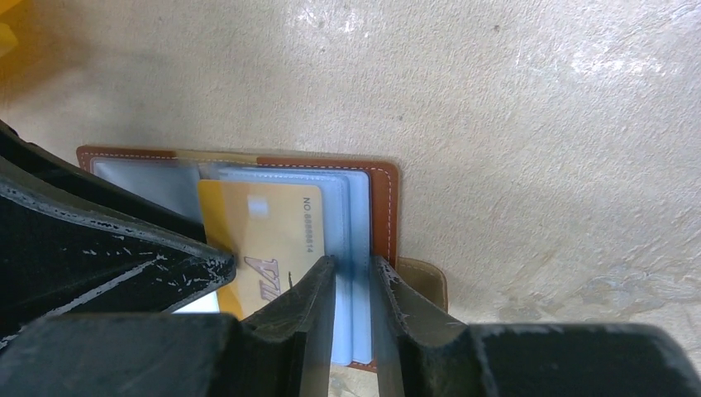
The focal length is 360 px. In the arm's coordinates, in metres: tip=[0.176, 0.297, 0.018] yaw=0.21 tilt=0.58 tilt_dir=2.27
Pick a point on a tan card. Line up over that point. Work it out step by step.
Tan card: at (264, 217)
Spot straight below the gripper: (355, 262)
Error right in the picture ≈ -0.039 m
Error up in the picture ≈ 0.018 m
Picture right, in the arm's axes = (cos(yaw), sin(yaw)) = (cos(0.21), sin(0.21)) = (0.978, 0.208)
Picture up, in the arm's axes = (-sin(yaw), cos(yaw)) = (-0.208, 0.978)
Move = error right × picture right + error up × picture up = -0.039 × (0.978, 0.208) + 0.018 × (-0.208, 0.978) = (-0.042, 0.009) m
Goal = tip + move = (0.176, 0.297) + (-0.042, 0.009) = (0.134, 0.306) m
Distance to move = √((-0.042)² + 0.009²) = 0.043 m
Already lined up (within 0.02 m)? 0.043 ≥ 0.02, so no
